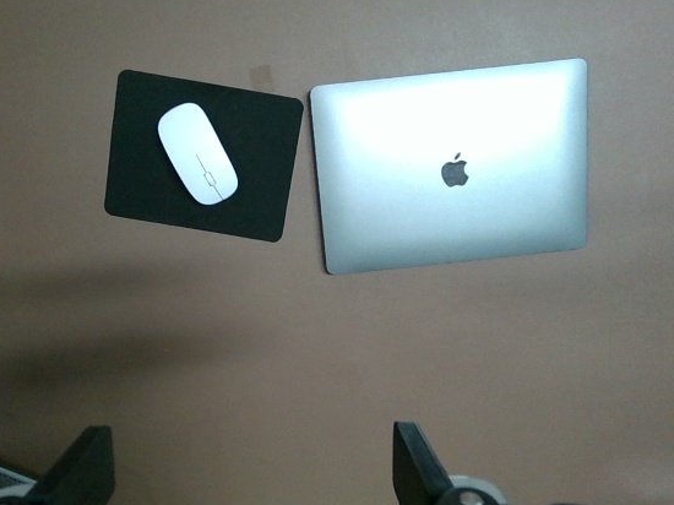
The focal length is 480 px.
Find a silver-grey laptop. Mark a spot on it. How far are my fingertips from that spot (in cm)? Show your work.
Where the fingertips would meet: at (255, 434), depth ≈ 16.4 cm
Silver-grey laptop: at (449, 167), depth ≈ 52.9 cm
Ahead = object depth − fingertip depth = 52.9 − 16.4 = 36.5 cm
Right of the fingertips ≈ 19.3 cm
Down from the fingertips ≈ -16.0 cm
Straight-line distance = √(ahead² + right² + down²) = √(36.5² + 19.3² + (-16.0)²) = 44.3 cm
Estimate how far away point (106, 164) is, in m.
0.534
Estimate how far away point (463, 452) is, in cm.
59.8
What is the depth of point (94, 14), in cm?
50.5
